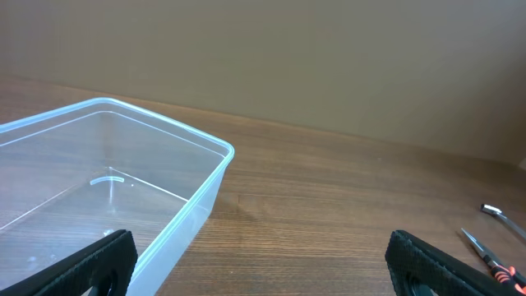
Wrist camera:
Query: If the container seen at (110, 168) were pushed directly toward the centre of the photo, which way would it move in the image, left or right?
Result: Right.
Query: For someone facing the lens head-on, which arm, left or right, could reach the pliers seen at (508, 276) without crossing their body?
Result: Left.
